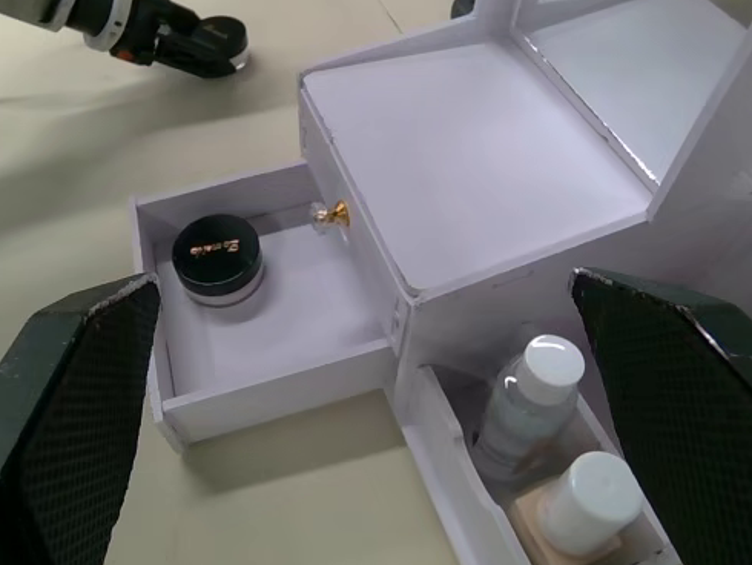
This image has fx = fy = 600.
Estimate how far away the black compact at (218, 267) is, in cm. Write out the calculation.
Real size ≈ 5.4 cm
Opposite edges: (209, 217), (226, 304)
Apparent size = √((226 - 209)² + (304 - 217)²) = 89 px
Depth = focal length × real size / apparent size = 600 × 5.4 / 89 = 36.4 cm
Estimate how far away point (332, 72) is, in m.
0.333
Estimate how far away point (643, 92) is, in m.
0.310
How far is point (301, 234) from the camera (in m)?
0.393
